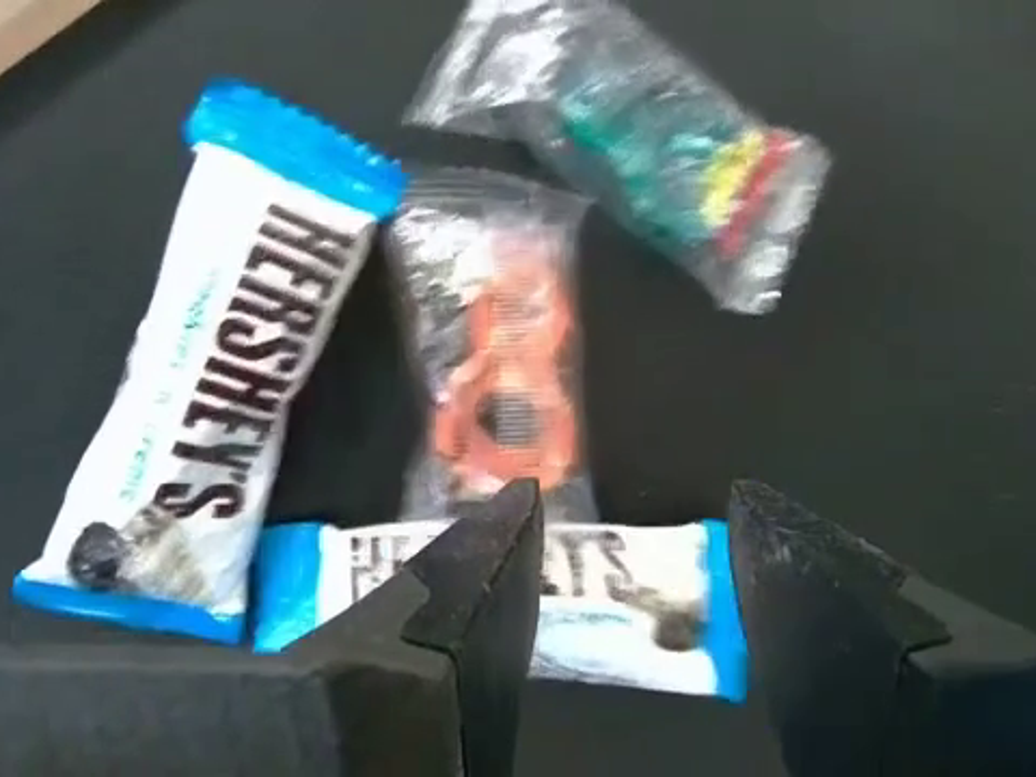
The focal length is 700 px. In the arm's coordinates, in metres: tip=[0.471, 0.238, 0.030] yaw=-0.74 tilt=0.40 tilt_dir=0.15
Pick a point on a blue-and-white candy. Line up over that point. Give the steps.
Blue-and-white candy: pixel (652, 616)
Where the gripper would land: (591, 484)
Offset right in the image ~ 0.009 m
Offset up in the image ~ -0.023 m
Image right, in the arm's axes = (cos(yaw), sin(yaw)) = (cos(-0.74), sin(-0.74)) = (0.738, -0.674)
Image up, in the arm's axes = (-sin(yaw), cos(yaw)) = (0.674, 0.738)
Move = offset right * image right + offset up * image up = 0.009 * (0.738, -0.674) + (-0.023) * (0.674, 0.738) = (-0.009, -0.023) m
Goal = tip + move = (0.471, 0.238) + (-0.009, -0.023) = (0.462, 0.215) m
Length of the move = sqrt((-0.009)**2 + (-0.023)**2) = 0.025 m
Lined up already (within 0.02 m)? 0.025 >= 0.02, so no
